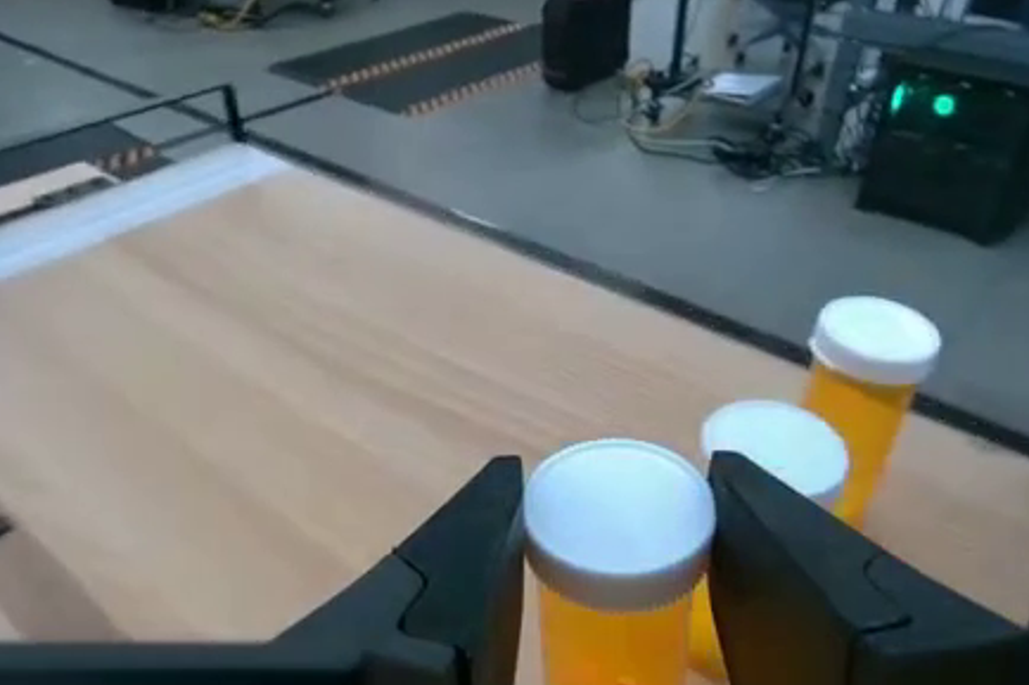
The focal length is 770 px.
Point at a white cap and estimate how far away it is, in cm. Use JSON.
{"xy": [620, 517], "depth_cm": 9.4}
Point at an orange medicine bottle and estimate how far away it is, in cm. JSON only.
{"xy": [878, 344], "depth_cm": 17.2}
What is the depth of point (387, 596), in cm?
6.7
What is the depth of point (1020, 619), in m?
0.187
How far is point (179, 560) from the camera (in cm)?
19.4
